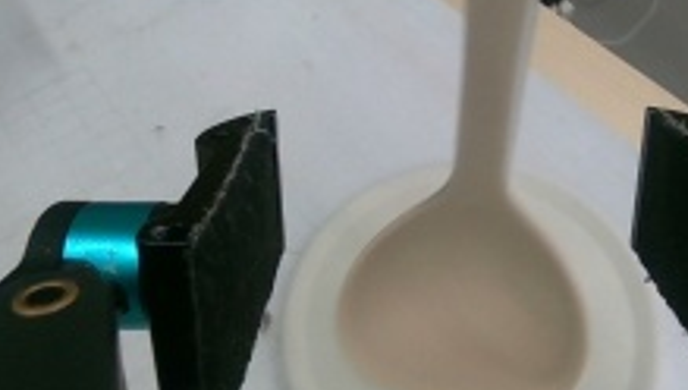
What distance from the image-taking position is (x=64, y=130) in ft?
1.678

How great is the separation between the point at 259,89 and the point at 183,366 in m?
0.451

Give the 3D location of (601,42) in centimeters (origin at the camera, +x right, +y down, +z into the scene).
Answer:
(56.2, -33.1, 142.9)

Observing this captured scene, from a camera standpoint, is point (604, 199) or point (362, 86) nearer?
point (604, 199)

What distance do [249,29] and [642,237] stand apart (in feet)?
1.582

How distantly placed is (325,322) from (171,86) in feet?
0.774

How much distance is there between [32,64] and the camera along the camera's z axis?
1.822ft

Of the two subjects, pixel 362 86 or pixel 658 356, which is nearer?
pixel 658 356

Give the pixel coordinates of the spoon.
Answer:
(479, 309)

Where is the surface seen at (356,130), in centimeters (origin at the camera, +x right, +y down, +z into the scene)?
(1.0, -4.6, 48.4)

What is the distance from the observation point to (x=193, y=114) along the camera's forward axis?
50.8cm

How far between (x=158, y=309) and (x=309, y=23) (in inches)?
19.71

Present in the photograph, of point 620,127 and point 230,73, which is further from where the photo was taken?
point 230,73

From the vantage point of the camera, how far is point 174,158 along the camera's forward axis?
0.486m

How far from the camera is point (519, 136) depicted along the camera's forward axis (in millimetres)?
465

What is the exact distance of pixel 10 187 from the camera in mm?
486

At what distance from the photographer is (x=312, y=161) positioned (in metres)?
0.472

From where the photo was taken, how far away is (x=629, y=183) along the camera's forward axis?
43.5cm
